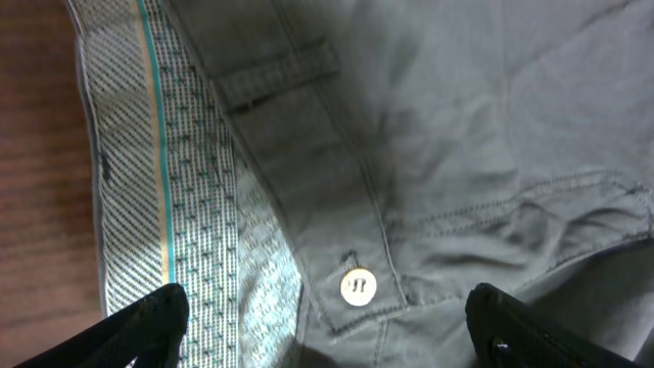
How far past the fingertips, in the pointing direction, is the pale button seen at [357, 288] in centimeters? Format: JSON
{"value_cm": 4.3}
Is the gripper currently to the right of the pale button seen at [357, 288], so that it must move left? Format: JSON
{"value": false}
